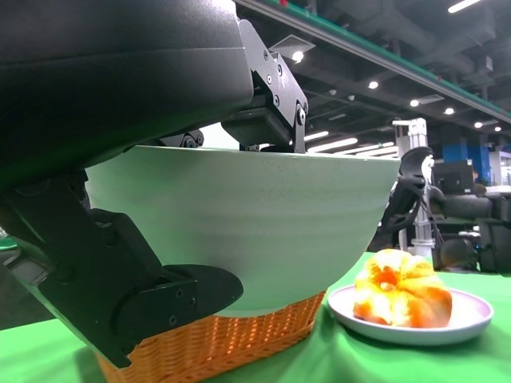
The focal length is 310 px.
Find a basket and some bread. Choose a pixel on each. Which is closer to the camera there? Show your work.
Basket: at (208, 347), depth ≈ 28.2 cm
Bread: at (400, 291), depth ≈ 35.7 cm
Comparison: 28.2 < 35.7
Closer: basket
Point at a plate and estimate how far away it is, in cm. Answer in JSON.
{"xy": [473, 313], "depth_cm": 38.3}
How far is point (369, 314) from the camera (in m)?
0.361
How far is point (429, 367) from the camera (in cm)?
29.5
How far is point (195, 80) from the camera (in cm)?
6.0
